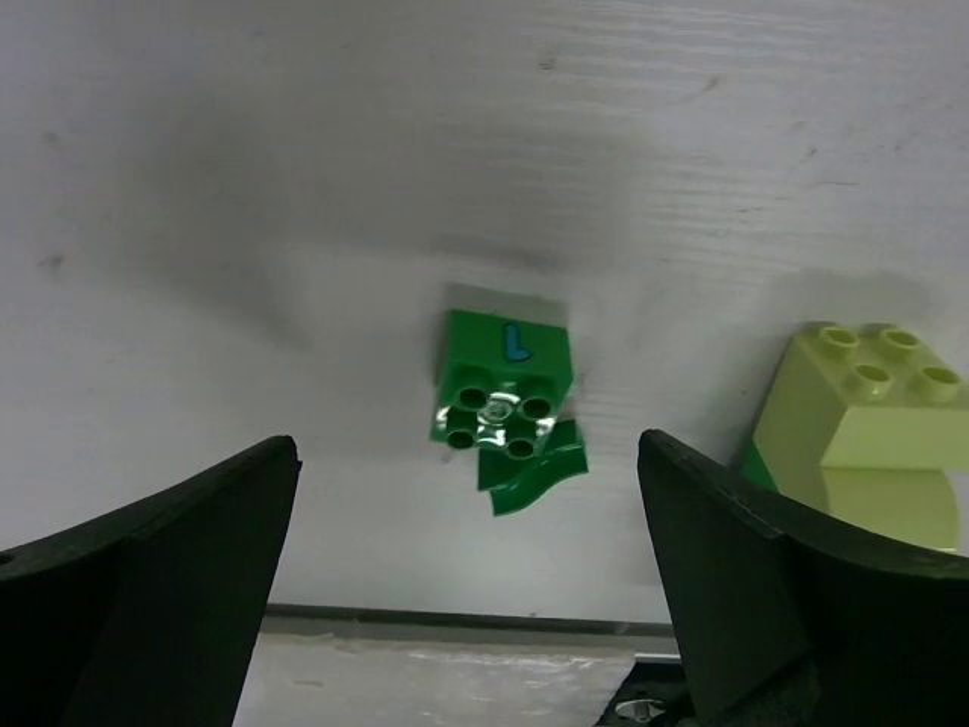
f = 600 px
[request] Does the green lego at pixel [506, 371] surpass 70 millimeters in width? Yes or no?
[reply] no
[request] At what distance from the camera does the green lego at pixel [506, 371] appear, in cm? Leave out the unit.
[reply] 14.4
